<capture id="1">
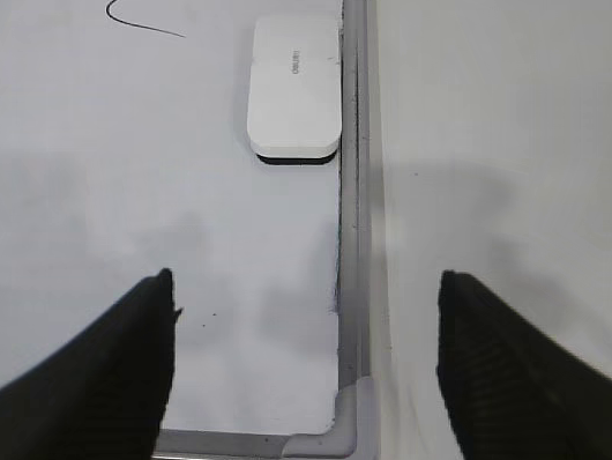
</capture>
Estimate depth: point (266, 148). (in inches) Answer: 14.7 inches
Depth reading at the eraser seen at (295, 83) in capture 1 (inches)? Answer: 15.8 inches
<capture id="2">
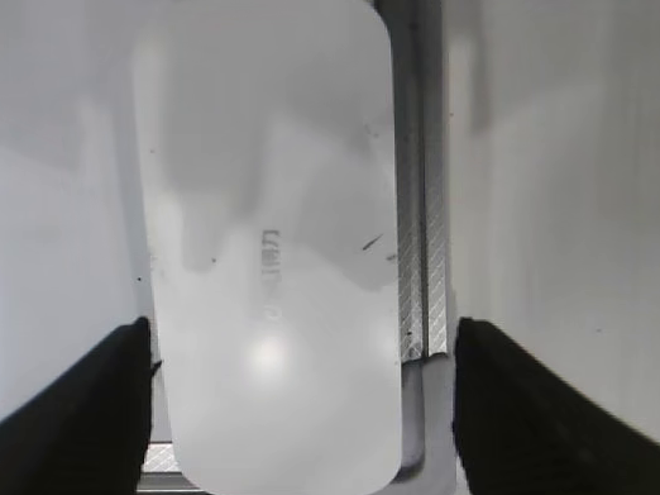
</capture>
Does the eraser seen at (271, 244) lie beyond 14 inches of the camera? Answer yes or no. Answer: no
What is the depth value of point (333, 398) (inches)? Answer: 6.6 inches
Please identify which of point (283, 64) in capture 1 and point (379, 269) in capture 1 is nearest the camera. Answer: point (379, 269) in capture 1
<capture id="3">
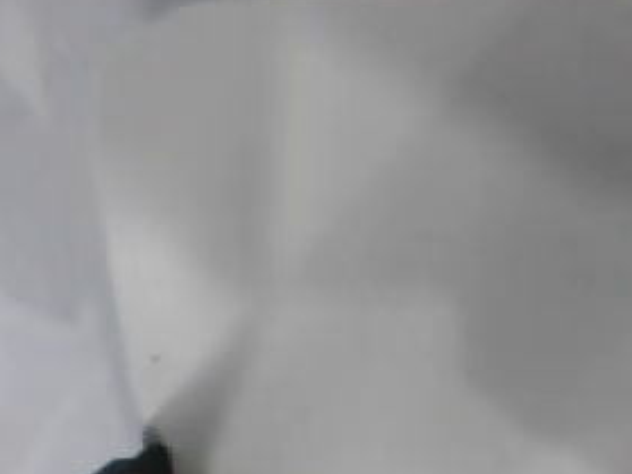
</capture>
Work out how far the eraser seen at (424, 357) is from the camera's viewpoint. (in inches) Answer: 4.8 inches
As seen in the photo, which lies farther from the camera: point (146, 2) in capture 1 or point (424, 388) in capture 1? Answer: point (146, 2) in capture 1
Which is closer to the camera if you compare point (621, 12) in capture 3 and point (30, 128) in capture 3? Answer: point (621, 12) in capture 3
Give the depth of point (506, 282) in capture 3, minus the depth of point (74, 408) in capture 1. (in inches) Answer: 1.7 inches
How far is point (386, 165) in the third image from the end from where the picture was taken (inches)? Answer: 15.3 inches
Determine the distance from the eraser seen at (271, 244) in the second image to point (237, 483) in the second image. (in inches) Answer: 2.8 inches
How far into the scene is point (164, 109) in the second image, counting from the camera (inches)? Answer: 6.2 inches
